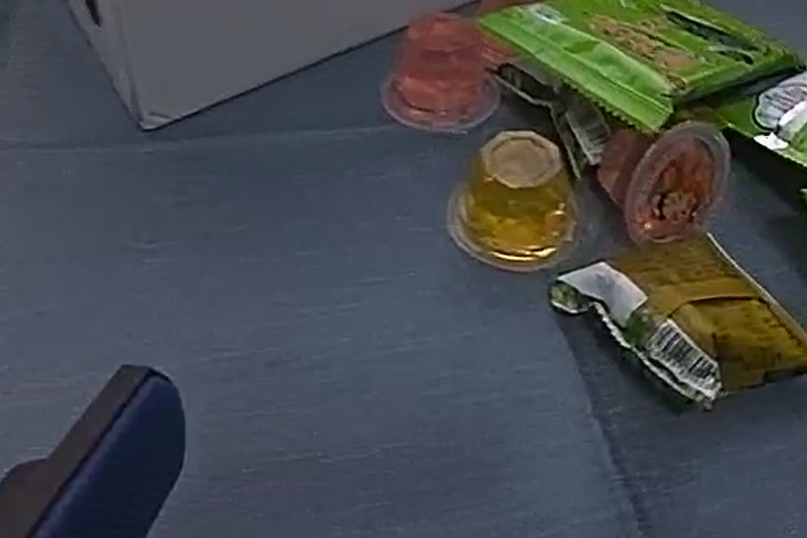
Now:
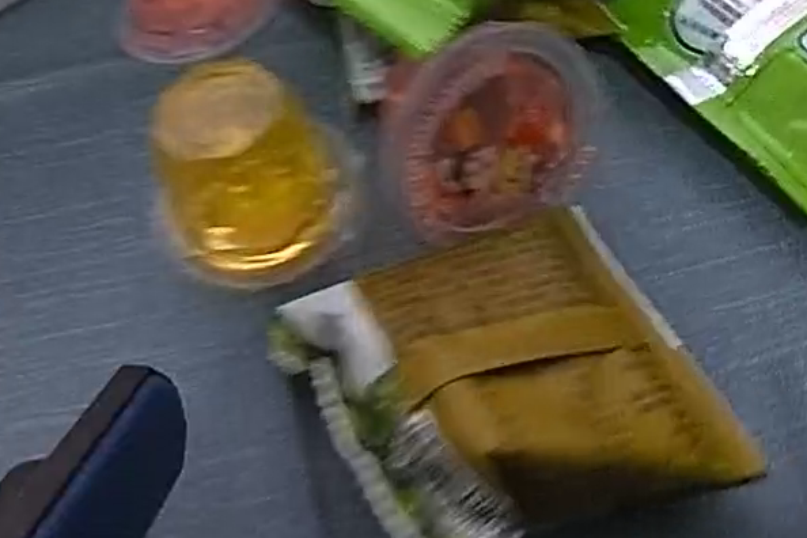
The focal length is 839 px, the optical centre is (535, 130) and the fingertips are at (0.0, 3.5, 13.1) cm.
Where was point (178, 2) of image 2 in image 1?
[436, 91]
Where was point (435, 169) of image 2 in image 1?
[651, 201]
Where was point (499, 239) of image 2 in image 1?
[679, 244]
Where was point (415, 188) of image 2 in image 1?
[638, 211]
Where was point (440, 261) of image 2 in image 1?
[654, 252]
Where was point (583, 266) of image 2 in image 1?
[724, 260]
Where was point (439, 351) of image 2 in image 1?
[672, 291]
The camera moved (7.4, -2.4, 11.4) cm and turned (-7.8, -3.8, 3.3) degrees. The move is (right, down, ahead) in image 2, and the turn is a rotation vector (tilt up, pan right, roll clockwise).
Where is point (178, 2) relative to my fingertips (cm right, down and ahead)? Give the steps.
In image 1: (436, 91)
Lens distortion: too large to triangulate
Depth by eye: about 19.7 cm
Right of the camera: about -9.0 cm
Down from the camera: about -3.2 cm
Offset = (right, down, depth) - fingertips = (-9.0, -3.2, 19.7) - (0.0, 3.5, 13.1) = (-9.0, -6.7, 6.6) cm
If I closed now, would that point be between the fingertips? no
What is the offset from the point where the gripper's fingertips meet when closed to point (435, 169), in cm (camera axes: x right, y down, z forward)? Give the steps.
In image 1: (651, 201)
Lens distortion: small
Corrected for the turn = (651, 201) rotated by (7.8, 3.8, -3.3) degrees = (709, 78)
Disparity in x = 709 - 435 = 274 px
Pixels from centre = 709 - 535 = 174 px
Depth = (focal length * move right - pixels from centre * move ahead) / disparity = (839 * 7.4 - 174 * 11.4) / 274 = (6208.6 - 1983.6) / 274 = 4225 / 274 = 15.4 cm
Right of the camera = (x - centre x) * depth / focal length = (435 - 535) * 15.4 / 839 = -1.8 cm
Down from the camera = (y - centre y) * depth / focal length = (169 - 130) * 15.4 / 839 = 0.7 cm
Offset = (right, down, depth) - fingertips = (-1.8, 0.7, 15.4) - (0.0, 3.5, 13.1) = (-1.8, -2.8, 2.3) cm
If I closed now, would that point be between the fingertips? no
